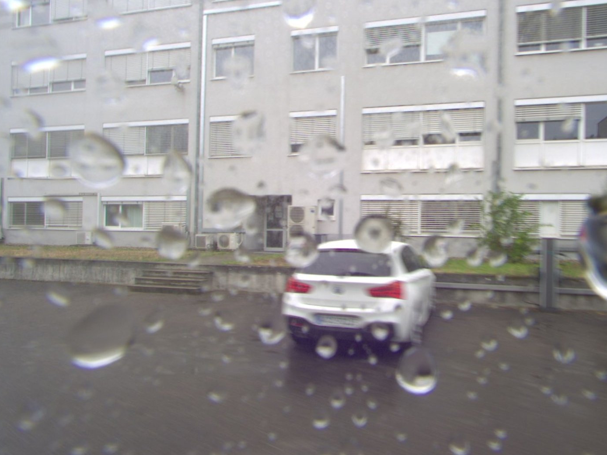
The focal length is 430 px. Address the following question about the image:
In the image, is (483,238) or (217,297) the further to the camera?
(483,238)

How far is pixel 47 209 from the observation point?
20.6 meters

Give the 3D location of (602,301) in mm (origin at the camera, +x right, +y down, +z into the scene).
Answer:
(6133, 1460, 8320)

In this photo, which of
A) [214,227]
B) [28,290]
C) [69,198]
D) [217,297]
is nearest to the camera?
[217,297]

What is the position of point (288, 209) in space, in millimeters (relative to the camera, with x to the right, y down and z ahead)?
(-603, -728, 18416)

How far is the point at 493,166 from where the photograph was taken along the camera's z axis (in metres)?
14.1

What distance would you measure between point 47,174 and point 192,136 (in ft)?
25.7

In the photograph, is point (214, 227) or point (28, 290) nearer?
point (28, 290)

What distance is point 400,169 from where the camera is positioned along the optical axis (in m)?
15.3

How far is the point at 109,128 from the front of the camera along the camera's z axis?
1957 cm

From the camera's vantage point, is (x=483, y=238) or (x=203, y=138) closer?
(x=483, y=238)

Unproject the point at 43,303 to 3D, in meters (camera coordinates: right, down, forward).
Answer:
(-5.24, 1.49, 9.16)

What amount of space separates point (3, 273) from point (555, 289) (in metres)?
15.1

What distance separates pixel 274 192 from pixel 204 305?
8.30 metres

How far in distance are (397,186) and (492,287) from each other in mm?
6770

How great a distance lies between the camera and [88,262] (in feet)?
41.8

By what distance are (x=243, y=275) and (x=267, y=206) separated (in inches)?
312

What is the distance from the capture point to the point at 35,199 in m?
21.0

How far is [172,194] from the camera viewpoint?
1841 centimetres

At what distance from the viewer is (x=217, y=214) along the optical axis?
17809 mm

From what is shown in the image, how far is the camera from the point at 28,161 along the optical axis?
69.8ft

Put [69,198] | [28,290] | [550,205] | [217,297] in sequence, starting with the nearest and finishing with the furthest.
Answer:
[217,297] → [28,290] → [550,205] → [69,198]

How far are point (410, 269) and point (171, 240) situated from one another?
13.6 meters
